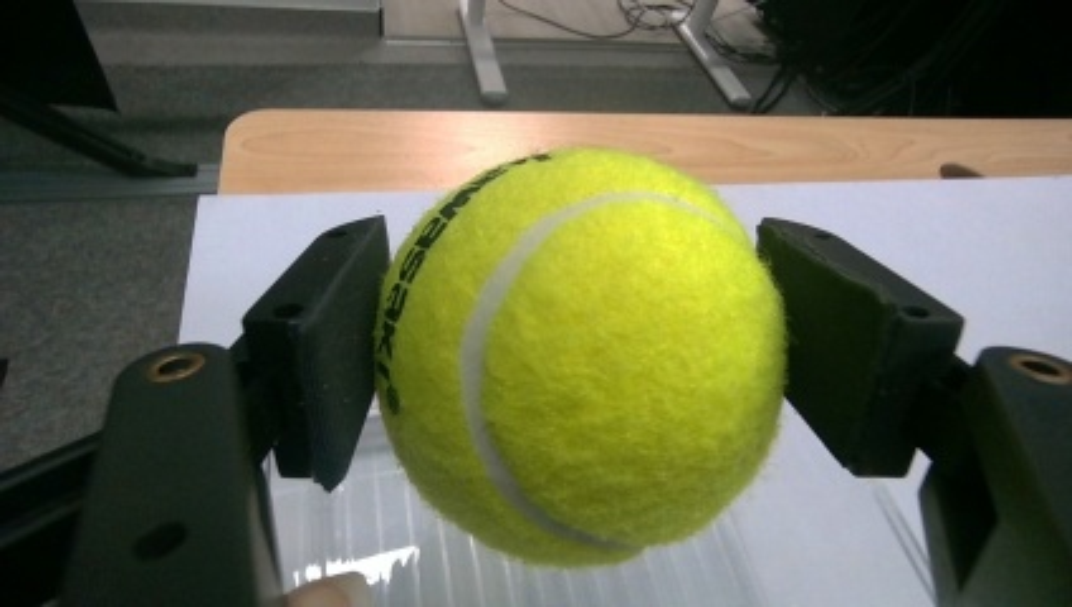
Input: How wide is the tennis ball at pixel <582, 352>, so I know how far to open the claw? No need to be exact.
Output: Maybe 0.05 m.
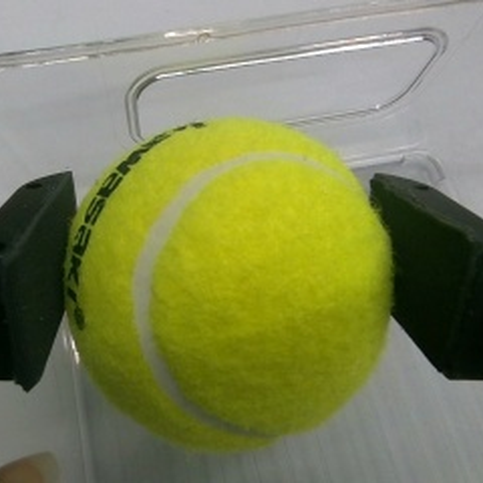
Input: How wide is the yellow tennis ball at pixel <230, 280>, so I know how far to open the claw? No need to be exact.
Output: Maybe 0.05 m.
